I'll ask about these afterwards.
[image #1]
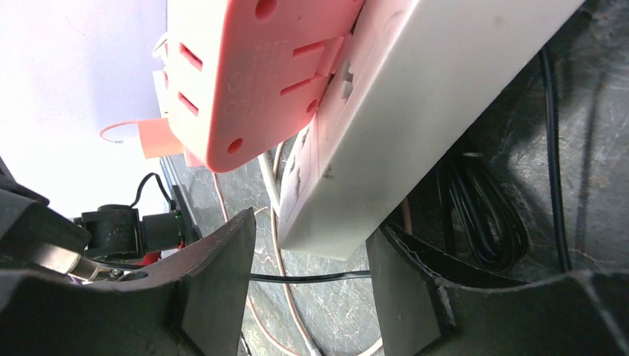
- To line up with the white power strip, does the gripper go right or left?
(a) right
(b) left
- a
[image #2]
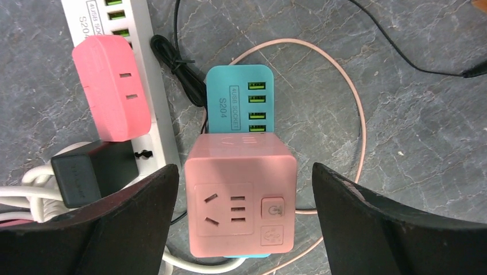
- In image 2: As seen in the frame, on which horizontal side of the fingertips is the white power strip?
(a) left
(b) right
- a
